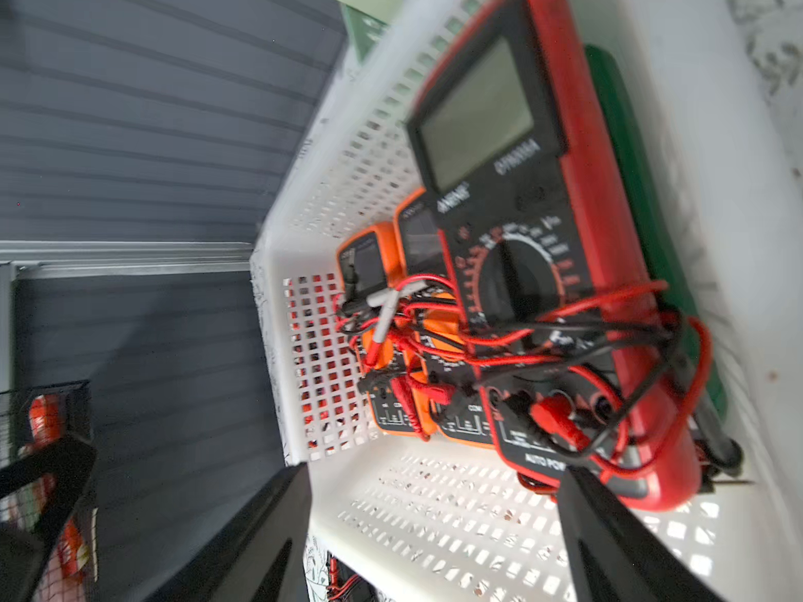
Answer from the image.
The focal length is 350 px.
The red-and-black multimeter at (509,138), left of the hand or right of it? Right, I think.
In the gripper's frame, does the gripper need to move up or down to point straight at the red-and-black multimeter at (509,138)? You'd move up.
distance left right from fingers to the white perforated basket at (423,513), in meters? About 0.010 m to the left, I think.
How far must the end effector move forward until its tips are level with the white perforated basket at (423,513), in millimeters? 82 mm from the fingertips.
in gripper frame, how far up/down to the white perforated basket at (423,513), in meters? The gripper should go 0.141 m down.
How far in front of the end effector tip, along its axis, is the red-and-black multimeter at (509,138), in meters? Roughly 0.081 m.
